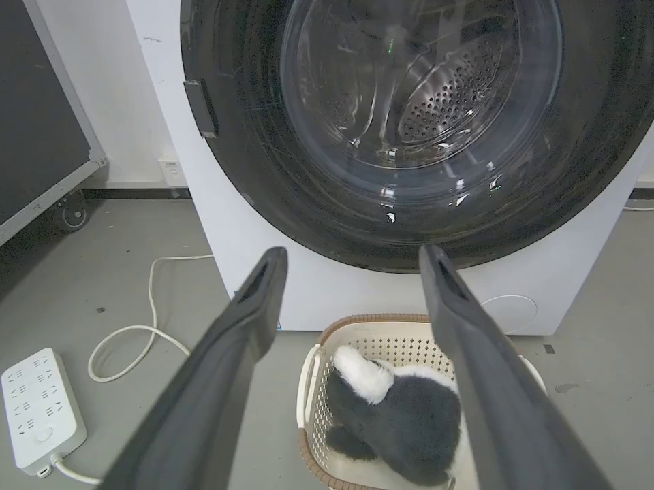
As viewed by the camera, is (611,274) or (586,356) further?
(611,274)

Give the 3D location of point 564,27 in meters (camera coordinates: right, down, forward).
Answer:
(0.234, -0.216, 0.293)

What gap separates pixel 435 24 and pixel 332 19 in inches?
4.44

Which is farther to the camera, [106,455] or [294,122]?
[106,455]

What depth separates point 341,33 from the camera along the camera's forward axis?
1.183 feet

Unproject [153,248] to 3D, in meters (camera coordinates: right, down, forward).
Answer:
(-0.488, 0.010, 0.995)

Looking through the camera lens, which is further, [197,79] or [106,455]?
[106,455]

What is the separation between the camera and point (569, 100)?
322 mm

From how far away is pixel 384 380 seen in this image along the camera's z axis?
1.533ft

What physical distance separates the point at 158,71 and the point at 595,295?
2.985 ft

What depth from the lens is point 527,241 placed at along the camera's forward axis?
1.340 feet

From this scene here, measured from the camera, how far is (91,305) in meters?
0.844

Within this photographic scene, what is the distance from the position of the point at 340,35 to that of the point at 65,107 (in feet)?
3.200

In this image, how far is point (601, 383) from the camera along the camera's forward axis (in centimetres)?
54.4

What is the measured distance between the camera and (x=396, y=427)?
1.421 ft

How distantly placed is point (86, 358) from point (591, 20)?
0.969 m

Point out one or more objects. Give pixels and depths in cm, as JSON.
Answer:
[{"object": "door", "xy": [248, 162], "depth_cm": 41.5}]

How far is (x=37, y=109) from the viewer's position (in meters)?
0.893
